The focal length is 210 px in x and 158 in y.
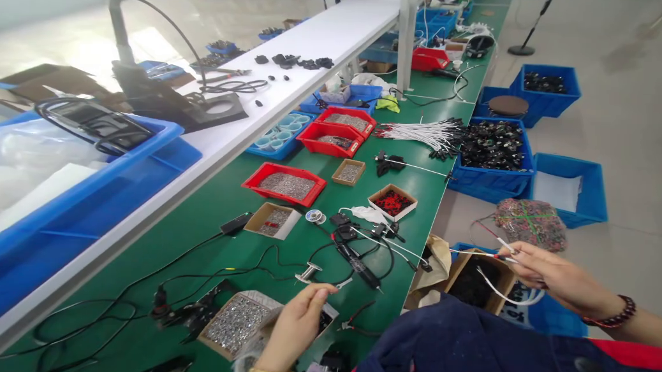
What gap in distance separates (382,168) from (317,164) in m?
0.309

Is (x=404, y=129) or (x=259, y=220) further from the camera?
(x=404, y=129)

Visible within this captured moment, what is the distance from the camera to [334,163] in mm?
965

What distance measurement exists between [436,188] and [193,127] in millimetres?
774

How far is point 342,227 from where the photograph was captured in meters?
0.721

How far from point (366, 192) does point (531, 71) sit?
2153 millimetres

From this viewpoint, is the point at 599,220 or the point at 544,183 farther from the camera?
the point at 544,183

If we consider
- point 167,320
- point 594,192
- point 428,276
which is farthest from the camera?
point 594,192

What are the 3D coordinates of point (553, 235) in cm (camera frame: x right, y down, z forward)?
(102.5, 31.1, 73.8)

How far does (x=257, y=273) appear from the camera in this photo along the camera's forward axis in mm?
746

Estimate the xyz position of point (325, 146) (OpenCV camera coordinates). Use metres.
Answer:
(-0.015, -0.229, 0.930)

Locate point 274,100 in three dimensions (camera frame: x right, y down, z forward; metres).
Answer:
(-0.121, -0.257, 0.512)

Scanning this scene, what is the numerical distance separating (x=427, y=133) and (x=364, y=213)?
60.9cm

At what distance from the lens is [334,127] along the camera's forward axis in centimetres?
98.8

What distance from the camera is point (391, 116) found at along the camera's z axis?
1.119 meters

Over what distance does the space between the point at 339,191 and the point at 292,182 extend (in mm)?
195

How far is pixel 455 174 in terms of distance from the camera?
1.181m

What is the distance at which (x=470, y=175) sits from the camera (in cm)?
109.7

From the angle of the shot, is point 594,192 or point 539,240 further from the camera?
point 594,192

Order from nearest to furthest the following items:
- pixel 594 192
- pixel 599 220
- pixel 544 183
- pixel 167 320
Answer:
pixel 167 320 → pixel 599 220 → pixel 594 192 → pixel 544 183

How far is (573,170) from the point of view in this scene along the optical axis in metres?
1.198

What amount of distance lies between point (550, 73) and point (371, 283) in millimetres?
2580

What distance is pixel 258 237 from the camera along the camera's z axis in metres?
0.837
